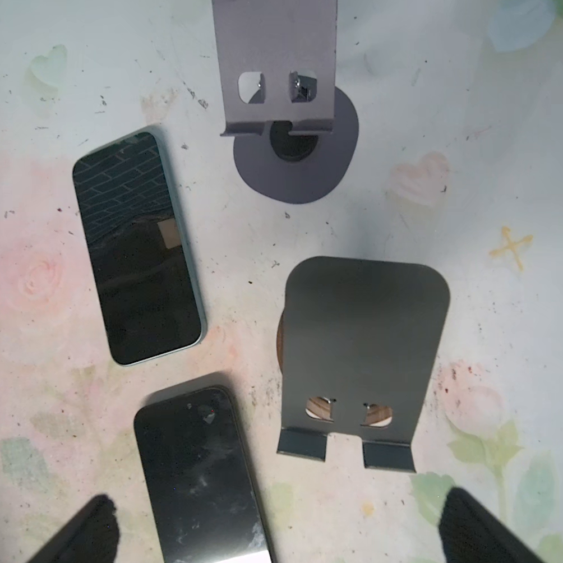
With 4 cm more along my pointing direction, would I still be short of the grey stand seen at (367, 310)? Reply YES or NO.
YES
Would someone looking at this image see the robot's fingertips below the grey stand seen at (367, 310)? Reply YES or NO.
YES
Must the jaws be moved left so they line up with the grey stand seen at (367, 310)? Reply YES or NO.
NO
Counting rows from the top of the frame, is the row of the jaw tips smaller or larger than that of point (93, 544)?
smaller
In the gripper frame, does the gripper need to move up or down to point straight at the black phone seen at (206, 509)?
down
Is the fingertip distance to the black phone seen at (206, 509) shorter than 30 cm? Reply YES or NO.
YES
